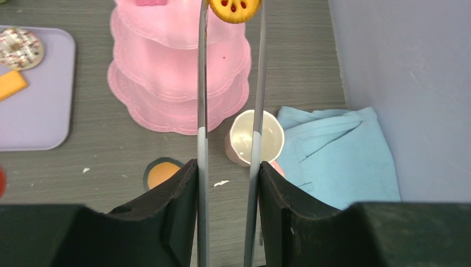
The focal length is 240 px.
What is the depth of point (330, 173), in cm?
44.4
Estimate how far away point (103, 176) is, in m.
0.410
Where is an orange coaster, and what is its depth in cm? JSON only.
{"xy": [164, 167], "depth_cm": 42.9}
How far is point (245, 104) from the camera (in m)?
0.475
